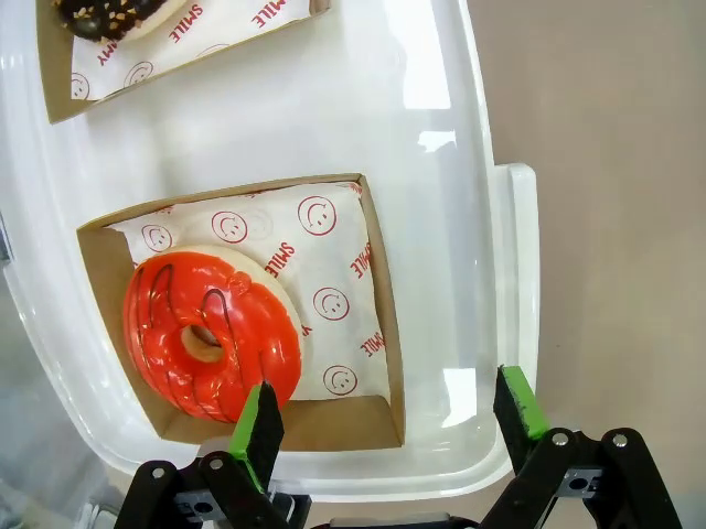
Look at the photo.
Operator: Checking: how far is the spot at pixel x=630, y=39 from my camera right now? A rough figure will do.
Robot: 5in
Operator: Checking: how far is the spot at pixel x=363, y=401 from my camera right now? A rough figure will do.
Robot: 8in
Operator: Checking: how far is the spot at pixel x=591, y=216 from my camera right now? A rough figure will do.
Robot: 7in
